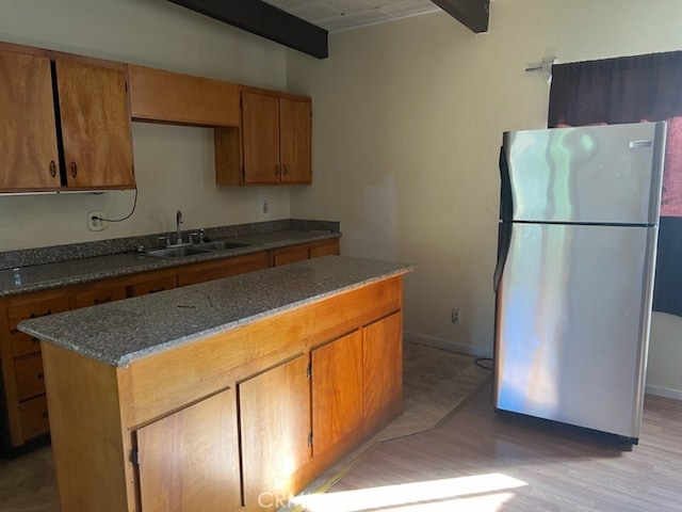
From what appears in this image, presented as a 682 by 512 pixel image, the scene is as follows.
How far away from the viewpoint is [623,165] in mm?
2385

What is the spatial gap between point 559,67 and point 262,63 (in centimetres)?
258

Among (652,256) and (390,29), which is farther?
(390,29)

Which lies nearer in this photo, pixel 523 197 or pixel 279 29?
pixel 523 197

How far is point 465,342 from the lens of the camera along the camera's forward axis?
3.99 metres

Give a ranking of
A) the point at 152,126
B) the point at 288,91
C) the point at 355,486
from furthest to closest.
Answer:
the point at 288,91
the point at 152,126
the point at 355,486

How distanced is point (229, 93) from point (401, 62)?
1453mm

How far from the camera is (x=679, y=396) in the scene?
3152mm

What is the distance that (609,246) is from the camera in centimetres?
246

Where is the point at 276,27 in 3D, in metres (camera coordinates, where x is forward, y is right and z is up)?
(3.84, -0.52, 1.85)

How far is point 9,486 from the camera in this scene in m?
2.28

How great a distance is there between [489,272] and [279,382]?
7.64ft

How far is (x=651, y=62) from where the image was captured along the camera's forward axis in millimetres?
2953

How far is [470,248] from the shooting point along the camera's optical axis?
12.6ft

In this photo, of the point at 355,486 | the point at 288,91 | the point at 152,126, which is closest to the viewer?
the point at 355,486

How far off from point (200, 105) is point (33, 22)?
1083 millimetres

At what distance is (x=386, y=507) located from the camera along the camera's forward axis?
2.13m

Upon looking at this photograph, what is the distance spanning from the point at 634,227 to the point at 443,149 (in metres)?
1.77

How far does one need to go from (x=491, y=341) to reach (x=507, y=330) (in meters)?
1.12

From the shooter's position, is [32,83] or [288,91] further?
[288,91]

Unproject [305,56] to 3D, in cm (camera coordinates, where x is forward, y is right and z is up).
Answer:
(454, -34, 191)

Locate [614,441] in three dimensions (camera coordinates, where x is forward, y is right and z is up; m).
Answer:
(2.62, 1.51, -1.02)

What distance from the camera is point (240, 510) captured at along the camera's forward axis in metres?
1.85
